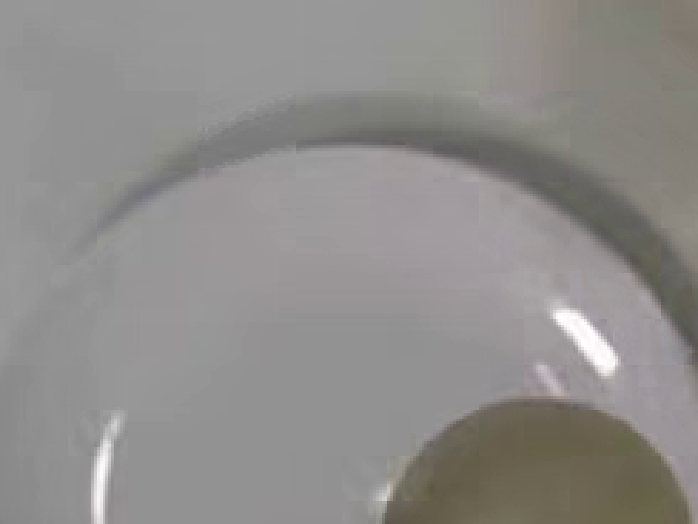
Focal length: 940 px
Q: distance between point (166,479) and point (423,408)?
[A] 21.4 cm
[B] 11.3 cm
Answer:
B
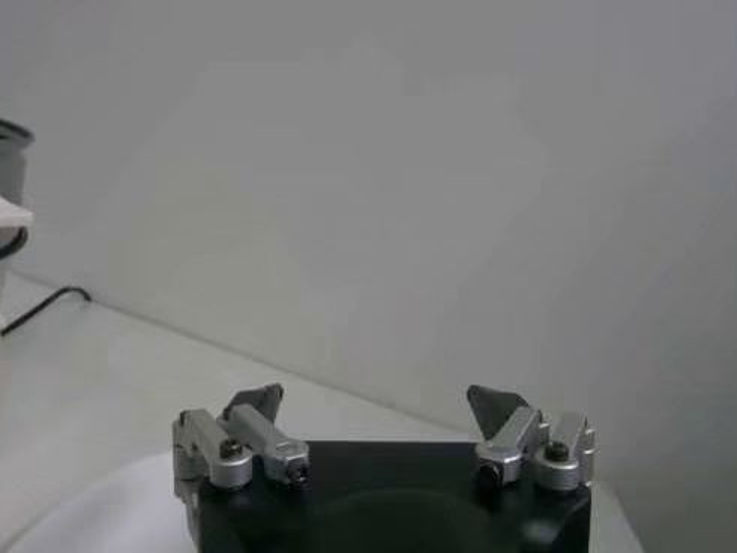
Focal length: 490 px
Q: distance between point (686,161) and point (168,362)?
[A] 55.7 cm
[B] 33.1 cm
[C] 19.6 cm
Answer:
A
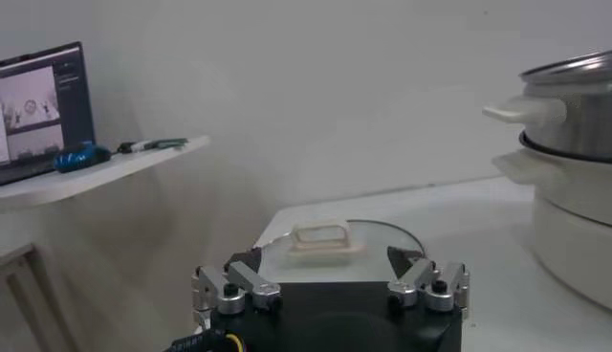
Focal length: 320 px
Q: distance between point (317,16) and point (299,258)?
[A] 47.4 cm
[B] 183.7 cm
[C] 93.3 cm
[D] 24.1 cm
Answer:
A
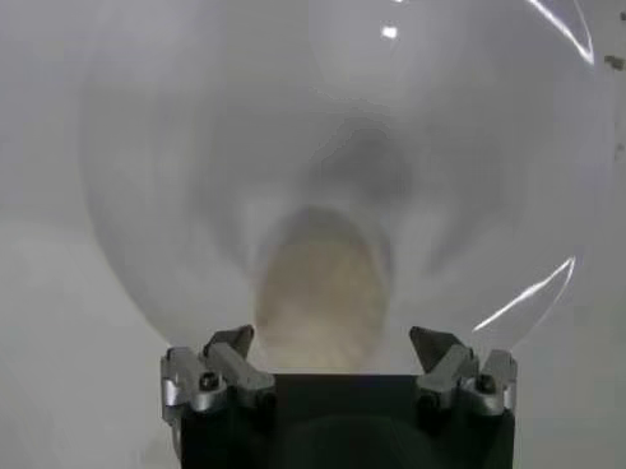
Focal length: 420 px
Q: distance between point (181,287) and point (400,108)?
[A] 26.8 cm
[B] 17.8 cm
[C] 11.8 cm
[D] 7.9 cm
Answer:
B
